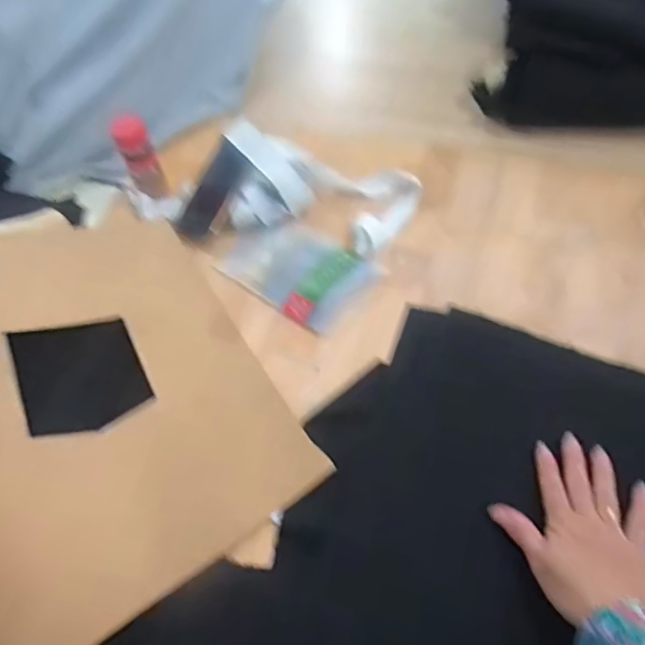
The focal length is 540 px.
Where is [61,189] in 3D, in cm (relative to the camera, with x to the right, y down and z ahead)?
(-37.9, -19.2, 77.9)

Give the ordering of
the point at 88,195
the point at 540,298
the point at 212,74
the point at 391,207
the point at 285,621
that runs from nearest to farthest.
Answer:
the point at 285,621
the point at 540,298
the point at 391,207
the point at 88,195
the point at 212,74

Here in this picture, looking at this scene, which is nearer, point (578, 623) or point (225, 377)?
point (578, 623)

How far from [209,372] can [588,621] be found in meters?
0.390

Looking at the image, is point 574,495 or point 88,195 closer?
point 574,495

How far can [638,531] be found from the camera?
432mm

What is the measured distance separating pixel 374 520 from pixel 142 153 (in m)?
0.515

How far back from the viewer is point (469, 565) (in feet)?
1.399

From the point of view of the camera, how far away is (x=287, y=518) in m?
0.485

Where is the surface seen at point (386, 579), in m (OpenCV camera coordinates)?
(0.053, 0.214, 0.447)

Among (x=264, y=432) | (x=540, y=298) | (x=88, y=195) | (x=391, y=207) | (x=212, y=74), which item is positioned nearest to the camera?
(x=264, y=432)

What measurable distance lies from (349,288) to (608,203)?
1.125ft

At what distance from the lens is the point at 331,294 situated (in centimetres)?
60.1

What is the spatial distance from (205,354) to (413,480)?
0.826 feet

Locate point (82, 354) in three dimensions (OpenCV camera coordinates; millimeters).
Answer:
(-247, 33, 551)

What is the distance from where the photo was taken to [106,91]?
78.5 centimetres

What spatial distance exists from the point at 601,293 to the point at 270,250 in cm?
38.4

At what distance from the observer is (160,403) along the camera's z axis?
0.537 metres

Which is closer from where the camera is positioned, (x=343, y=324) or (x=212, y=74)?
(x=343, y=324)

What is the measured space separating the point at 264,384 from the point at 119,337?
0.167 m

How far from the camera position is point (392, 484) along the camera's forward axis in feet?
1.591

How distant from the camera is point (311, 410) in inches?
21.20

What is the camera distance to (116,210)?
0.725 m
